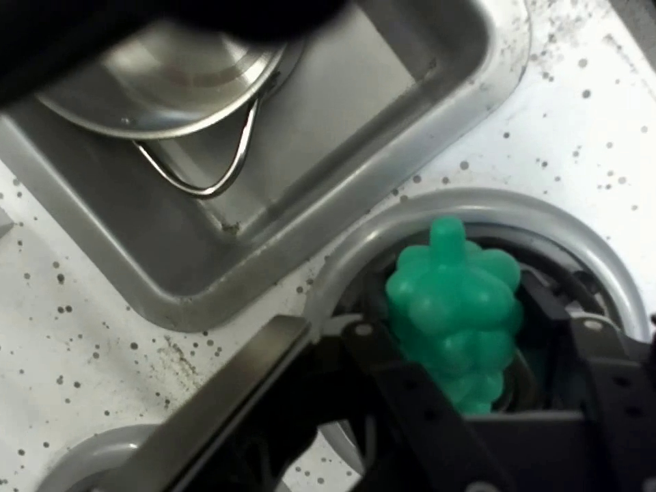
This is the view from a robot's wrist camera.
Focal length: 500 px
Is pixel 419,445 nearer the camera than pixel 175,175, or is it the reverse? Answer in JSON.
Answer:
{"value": "pixel 419,445"}
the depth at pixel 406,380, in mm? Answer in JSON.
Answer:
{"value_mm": 97}
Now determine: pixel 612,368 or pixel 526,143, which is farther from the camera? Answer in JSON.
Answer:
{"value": "pixel 526,143"}
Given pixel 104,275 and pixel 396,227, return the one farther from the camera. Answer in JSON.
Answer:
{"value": "pixel 104,275"}
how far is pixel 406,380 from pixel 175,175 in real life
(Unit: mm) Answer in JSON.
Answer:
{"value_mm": 156}
